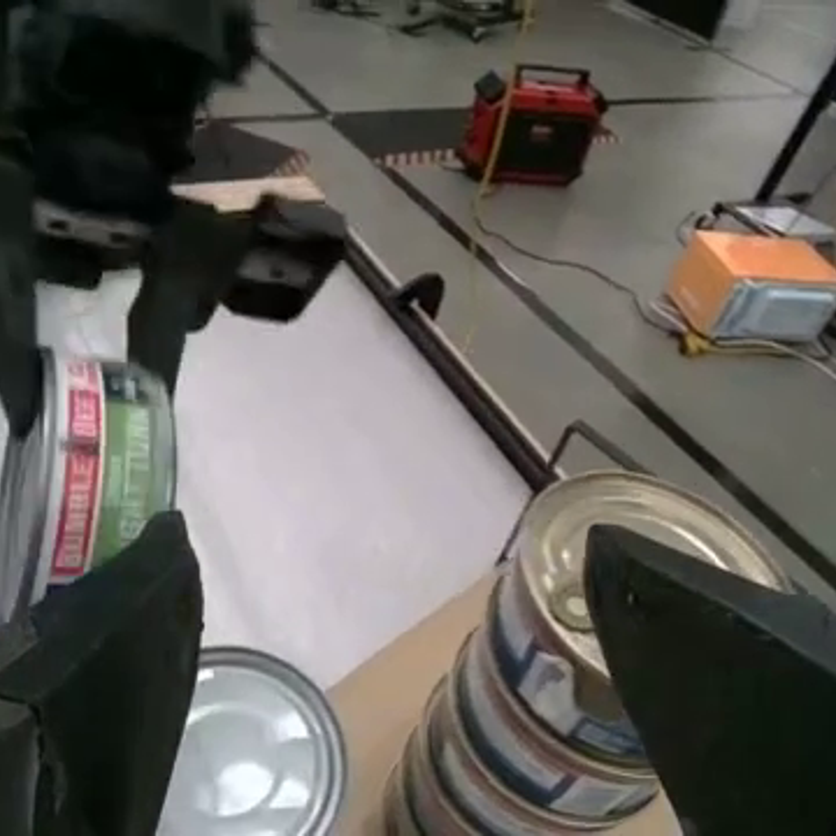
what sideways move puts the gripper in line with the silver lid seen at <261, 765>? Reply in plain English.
Roughly 3.6 centimetres to the left.
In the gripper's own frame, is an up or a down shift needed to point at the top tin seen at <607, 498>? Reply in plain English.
Go down.
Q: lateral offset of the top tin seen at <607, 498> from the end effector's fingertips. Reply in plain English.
It comes to 8.0 centimetres to the right.
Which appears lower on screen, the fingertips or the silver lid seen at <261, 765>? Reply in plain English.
In the picture, the silver lid seen at <261, 765> appears lower than the fingertips.
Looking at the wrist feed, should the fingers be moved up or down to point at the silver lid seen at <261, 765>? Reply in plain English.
Down from the camera's view.
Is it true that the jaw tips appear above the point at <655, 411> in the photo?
No.
